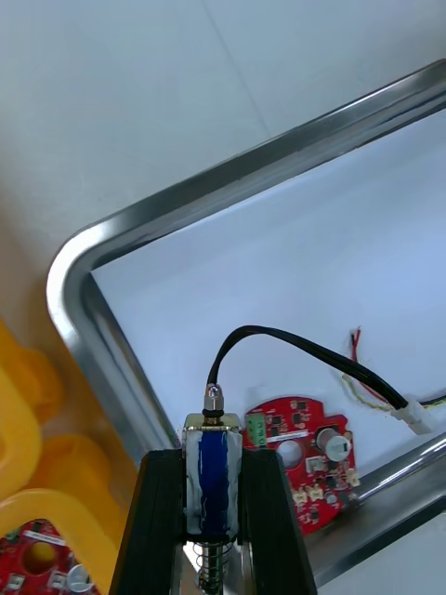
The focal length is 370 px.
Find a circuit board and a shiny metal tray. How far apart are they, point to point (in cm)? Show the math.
Circuit board: at (318, 488), depth ≈ 24.0 cm
Shiny metal tray: at (74, 302), depth ≈ 19.6 cm
Difference in the image plane ≈ 19.0 cm
Depth difference = 24.0 - 19.6 = 4.4 cm
Total distance = √(difference in the image plane² + depth difference²) = √(19.0² + 4.4²) = 19.5 cm
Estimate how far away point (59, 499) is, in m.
0.161
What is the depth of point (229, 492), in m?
0.091
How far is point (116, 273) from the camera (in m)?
0.218
